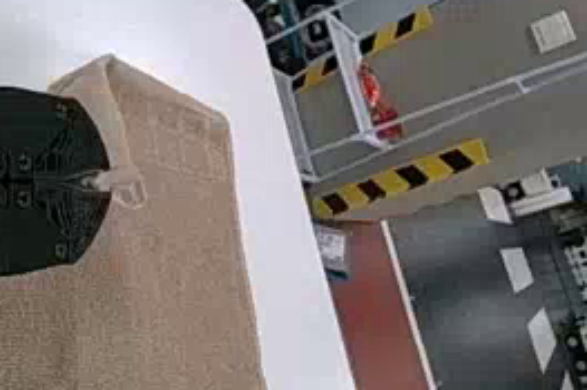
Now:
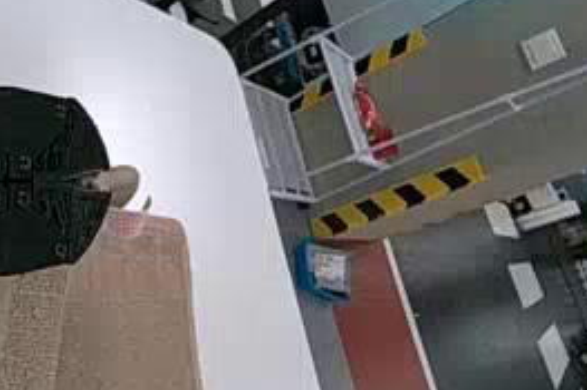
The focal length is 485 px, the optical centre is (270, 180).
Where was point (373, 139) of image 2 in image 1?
[377, 119]
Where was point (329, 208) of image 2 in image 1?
[330, 188]
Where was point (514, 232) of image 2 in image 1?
[507, 218]
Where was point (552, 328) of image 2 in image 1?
[541, 312]
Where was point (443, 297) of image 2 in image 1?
[438, 280]
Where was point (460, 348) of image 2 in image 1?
[453, 330]
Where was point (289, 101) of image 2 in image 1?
[291, 79]
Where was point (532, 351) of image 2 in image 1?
[522, 334]
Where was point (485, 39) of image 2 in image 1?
[493, 19]
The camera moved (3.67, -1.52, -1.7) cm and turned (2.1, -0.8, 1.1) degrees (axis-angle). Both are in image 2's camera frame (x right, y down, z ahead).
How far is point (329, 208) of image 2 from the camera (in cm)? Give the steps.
In image 1: (330, 188)
Lens distortion: small
Corrected for the turn = (330, 188) rotated by (-2.1, 0.8, -1.1) degrees = (337, 205)
Shift in x = 337 - 329 = 8 px, too small to triangulate
Estimated depth ≈ 221.9 cm
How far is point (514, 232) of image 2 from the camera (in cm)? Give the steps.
In image 1: (507, 218)
Lens distortion: small
Corrected for the turn = (507, 218) rotated by (-2.1, 0.8, -1.1) degrees = (517, 232)
Shift in x = 517 - 514 = 3 px, too small to triangulate
Estimated depth ≈ 733.4 cm
